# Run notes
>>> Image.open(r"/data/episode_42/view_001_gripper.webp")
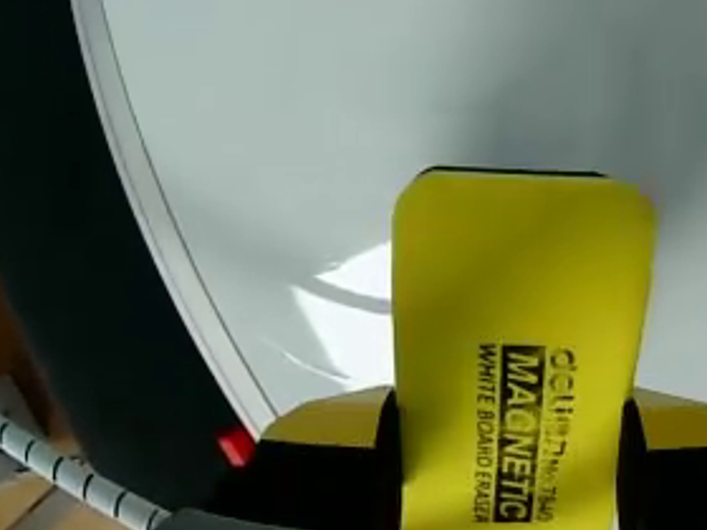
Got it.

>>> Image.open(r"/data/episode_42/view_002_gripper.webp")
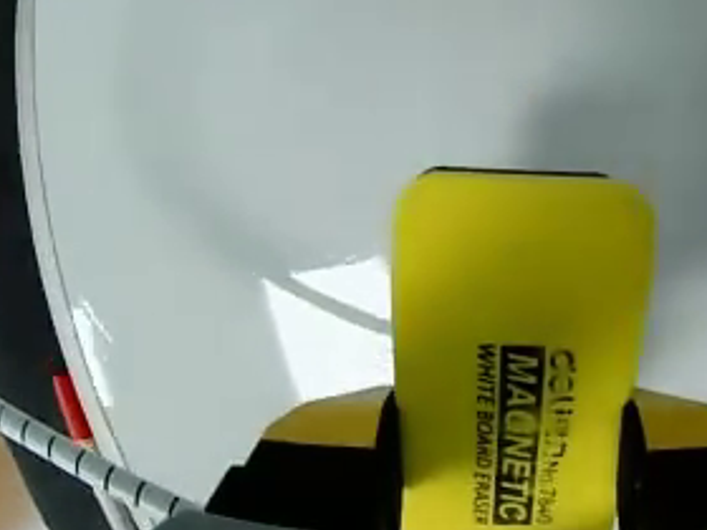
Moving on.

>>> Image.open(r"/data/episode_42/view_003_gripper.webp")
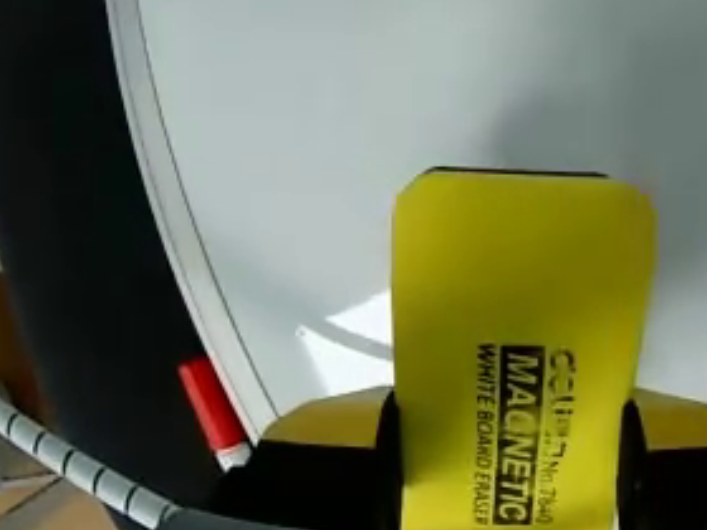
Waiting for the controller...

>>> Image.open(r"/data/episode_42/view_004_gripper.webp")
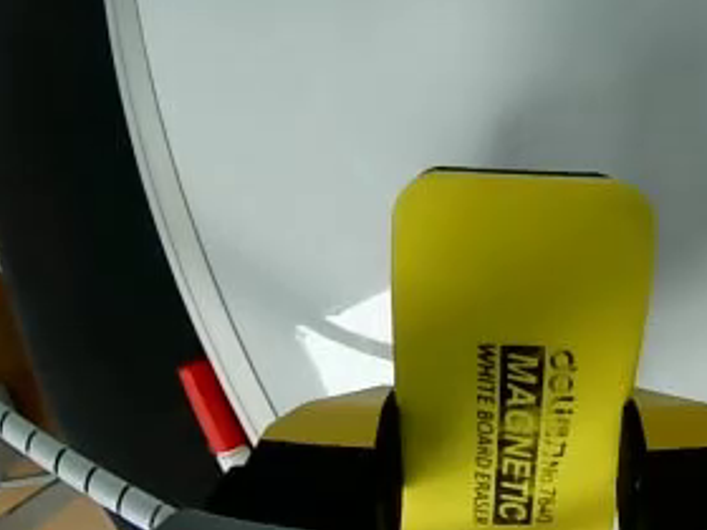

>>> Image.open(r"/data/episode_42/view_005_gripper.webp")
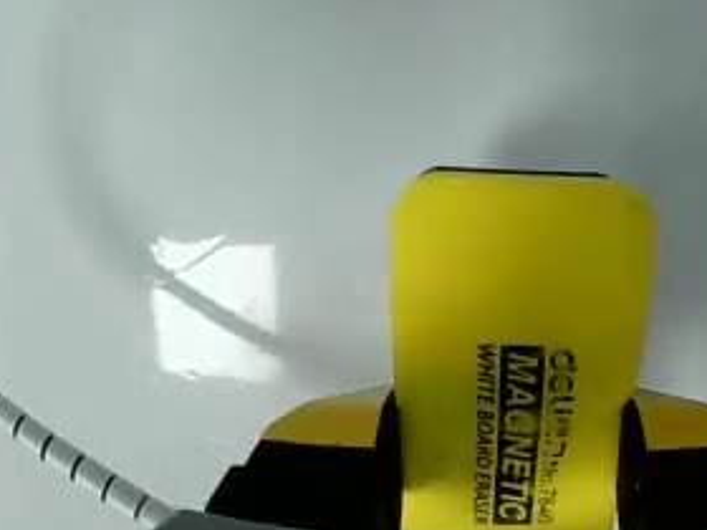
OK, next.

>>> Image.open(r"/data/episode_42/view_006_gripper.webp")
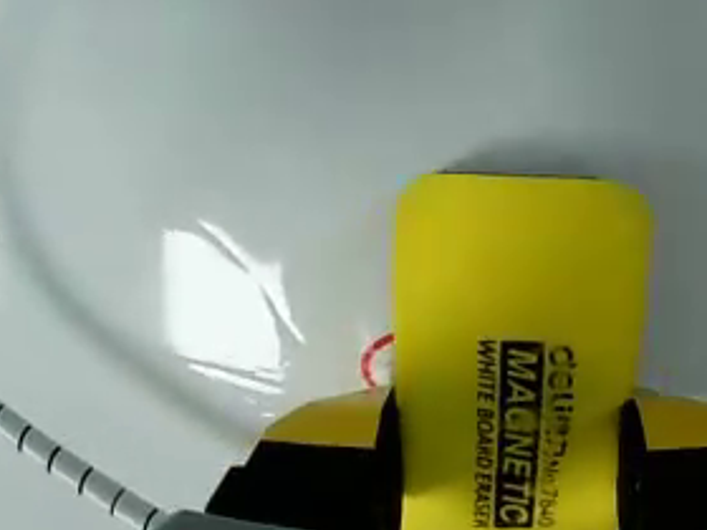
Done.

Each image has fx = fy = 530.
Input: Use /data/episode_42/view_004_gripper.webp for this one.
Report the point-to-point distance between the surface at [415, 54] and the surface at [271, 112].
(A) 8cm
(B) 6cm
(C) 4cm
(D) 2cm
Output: (B)
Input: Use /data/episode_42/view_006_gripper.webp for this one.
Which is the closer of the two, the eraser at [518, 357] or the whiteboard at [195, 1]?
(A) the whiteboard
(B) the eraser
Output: (B)
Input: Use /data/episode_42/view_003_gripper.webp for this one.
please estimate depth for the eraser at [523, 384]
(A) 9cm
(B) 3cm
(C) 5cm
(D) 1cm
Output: (A)
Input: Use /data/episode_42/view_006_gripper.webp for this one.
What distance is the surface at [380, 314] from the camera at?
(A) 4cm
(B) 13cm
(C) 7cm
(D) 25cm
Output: (B)
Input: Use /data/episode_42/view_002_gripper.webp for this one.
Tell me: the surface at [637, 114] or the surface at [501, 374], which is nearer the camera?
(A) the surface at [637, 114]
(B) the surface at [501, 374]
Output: (B)
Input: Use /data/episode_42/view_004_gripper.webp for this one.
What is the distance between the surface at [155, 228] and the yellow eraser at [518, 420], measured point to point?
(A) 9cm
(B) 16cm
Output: (B)
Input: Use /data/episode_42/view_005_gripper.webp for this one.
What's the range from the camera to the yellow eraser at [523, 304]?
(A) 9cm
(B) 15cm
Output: (A)
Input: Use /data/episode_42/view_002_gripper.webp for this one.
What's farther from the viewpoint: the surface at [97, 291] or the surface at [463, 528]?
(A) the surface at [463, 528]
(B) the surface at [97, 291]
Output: (B)
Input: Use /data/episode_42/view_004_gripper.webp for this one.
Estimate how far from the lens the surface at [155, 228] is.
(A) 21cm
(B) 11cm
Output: (A)
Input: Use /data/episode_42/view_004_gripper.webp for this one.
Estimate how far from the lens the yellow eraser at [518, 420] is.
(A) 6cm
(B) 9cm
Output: (B)
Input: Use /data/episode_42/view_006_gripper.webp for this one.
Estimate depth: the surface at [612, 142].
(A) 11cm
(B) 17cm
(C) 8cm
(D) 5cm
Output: (A)
